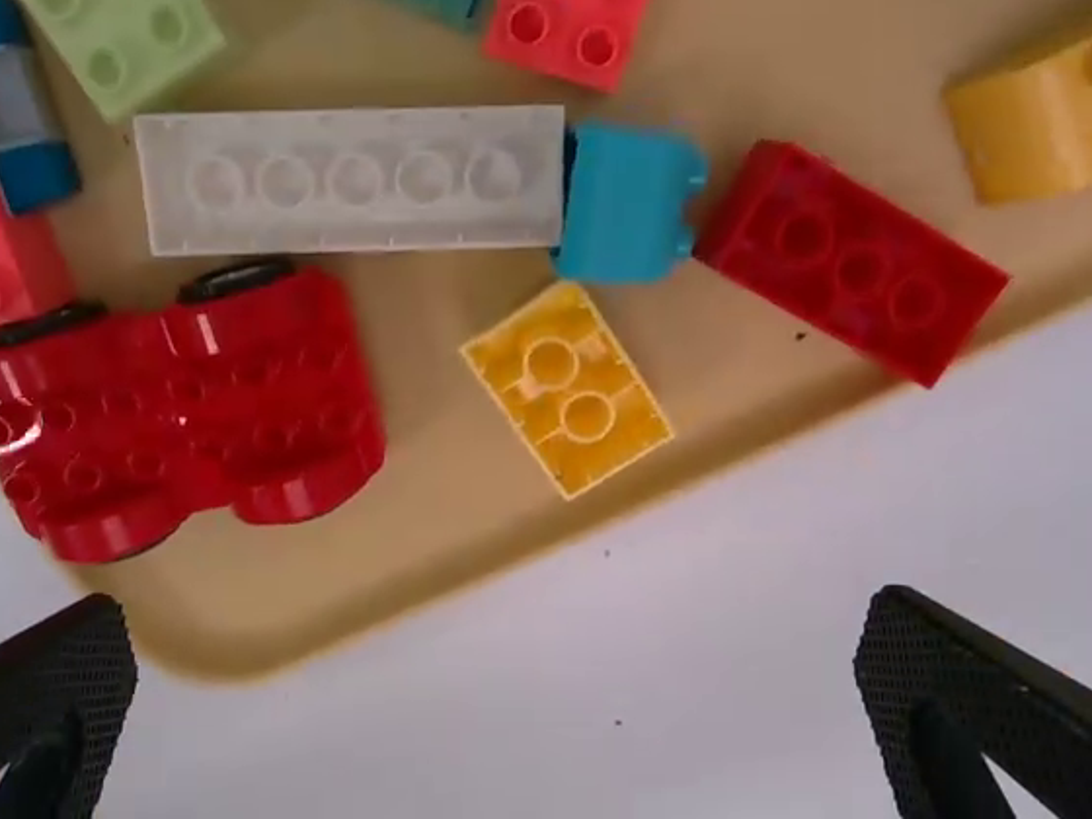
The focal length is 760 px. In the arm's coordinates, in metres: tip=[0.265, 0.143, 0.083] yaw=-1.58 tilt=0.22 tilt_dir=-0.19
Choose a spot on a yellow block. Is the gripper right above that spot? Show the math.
Yellow block: pixel (568, 390)
Where the gripper would land: (479, 384)
Offset right in the picture ≈ 0.022 m
Offset up in the picture ≈ 0.003 m
Picture right, in the arm's axes = (cos(yaw), sin(yaw)) = (cos(-1.58), sin(-1.58)) = (-0.009, -1.000)
Picture up, in the arm's axes = (-sin(yaw), cos(yaw)) = (1.000, -0.009)
Move = offset right × picture right + offset up × picture up = 0.022 × (-0.009, -1.000) + 0.003 × (1.000, -0.009) = (0.003, -0.022) m
New position = tip + move = (0.265, 0.143) + (0.003, -0.022) = (0.268, 0.121) m
Distance to move = √(0.003² + (-0.022)²) = 0.022 m
Lined up (within 0.02 m)? 0.022 ≥ 0.02, so no
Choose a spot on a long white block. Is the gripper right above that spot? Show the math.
Long white block: pixel (355, 180)
Where the gripper would land: (479, 384)
Offset right in the picture ≈ -0.028 m
Offset up in the picture ≈ 0.054 m
Picture right, in the arm's axes = (cos(yaw), sin(yaw)) = (cos(-1.58), sin(-1.58)) = (-0.009, -1.000)
Picture up, in the arm's axes = (-sin(yaw), cos(yaw)) = (1.000, -0.009)
Move = offset right × picture right + offset up × picture up = -0.028 × (-0.009, -1.000) + 0.054 × (1.000, -0.009) = (0.054, 0.028) m
New position = tip + move = (0.265, 0.143) + (0.054, 0.028) = (0.319, 0.171) m
Distance to move = √(0.054² + 0.028²) = 0.061 m
Lined up (within 0.02 m)? 0.061 ≥ 0.02, so no
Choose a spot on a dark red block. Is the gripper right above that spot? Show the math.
Dark red block: pixel (851, 260)
Where the gripper would land: (479, 384)
Offset right in the picture ≈ 0.087 m
Offset up in the picture ≈ 0.035 m
Picture right, in the arm's axes = (cos(yaw), sin(yaw)) = (cos(-1.58), sin(-1.58)) = (-0.009, -1.000)
Picture up, in the arm's axes = (-sin(yaw), cos(yaw)) = (1.000, -0.009)
Move = offset right × picture right + offset up × picture up = 0.087 × (-0.009, -1.000) + 0.035 × (1.000, -0.009) = (0.034, -0.087) m
New position = tip + move = (0.265, 0.143) + (0.034, -0.087) = (0.299, 0.056) m
Distance to move = √(0.034² + (-0.087)²) = 0.093 m
Lined up (within 0.02 m)? 0.093 ≥ 0.02, so no
